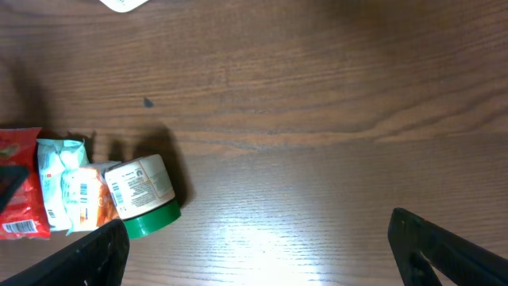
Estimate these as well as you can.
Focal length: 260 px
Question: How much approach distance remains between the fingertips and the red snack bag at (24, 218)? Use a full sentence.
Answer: The red snack bag at (24, 218) lies ahead of the gripper tips, along the gripper axis, by 20.0 centimeters.

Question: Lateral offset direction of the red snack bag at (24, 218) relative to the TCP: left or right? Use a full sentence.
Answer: With respect to the fingers, the red snack bag at (24, 218) is located on the left.

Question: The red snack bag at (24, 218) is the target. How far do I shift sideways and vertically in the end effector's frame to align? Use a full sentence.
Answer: The alignment correction needed for the red snack bag at (24, 218) in the tool frame is 31.3 centimeters left and 17.0 centimeters down.

